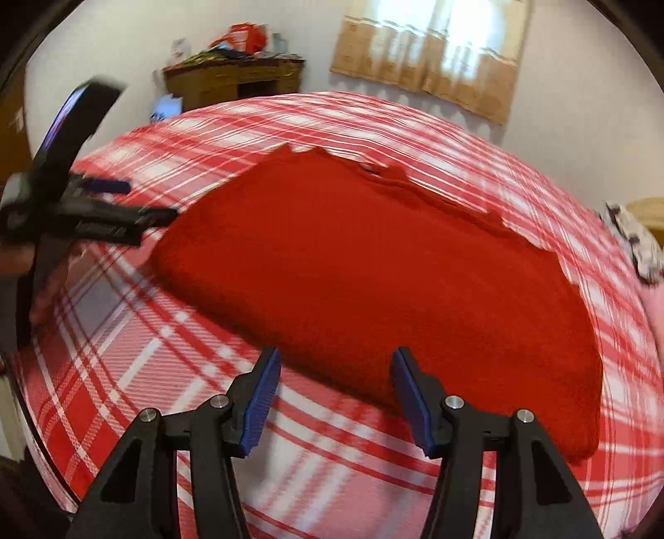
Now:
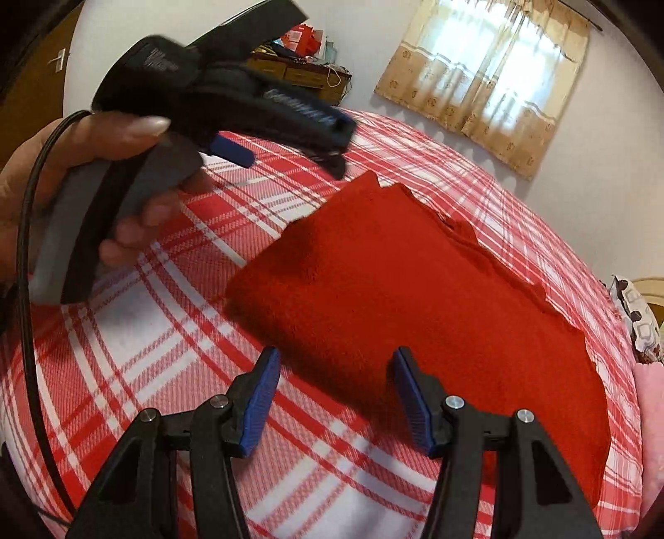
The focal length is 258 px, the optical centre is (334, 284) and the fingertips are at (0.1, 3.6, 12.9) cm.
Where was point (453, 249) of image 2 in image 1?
[378, 194]
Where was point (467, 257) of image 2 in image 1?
[396, 199]
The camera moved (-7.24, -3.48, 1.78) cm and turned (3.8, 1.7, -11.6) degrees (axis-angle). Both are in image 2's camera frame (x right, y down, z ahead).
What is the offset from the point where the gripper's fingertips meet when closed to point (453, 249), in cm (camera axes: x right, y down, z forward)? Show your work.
Same point in image 1: (378, 194)
Lens distortion: too large to triangulate
Estimated depth ~ 23.3 cm
Right of the camera ~ 11.8 cm
Down from the camera ~ -3.5 cm
Offset = (right, down, depth) - fingertips = (11.8, -3.5, 23.3) - (0.1, 3.6, 12.9) = (11.7, -7.1, 10.4) cm
Between the fingers? no
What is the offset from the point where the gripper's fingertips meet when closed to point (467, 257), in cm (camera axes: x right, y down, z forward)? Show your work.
Same point in image 1: (396, 199)
Lens distortion: too large to triangulate
Estimated depth ~ 23.7 cm
Right of the camera ~ 13.7 cm
Down from the camera ~ -2.8 cm
Offset = (right, down, depth) - fingertips = (13.7, -2.8, 23.7) - (0.1, 3.6, 12.9) = (13.6, -6.4, 10.8) cm
Between the fingers? no
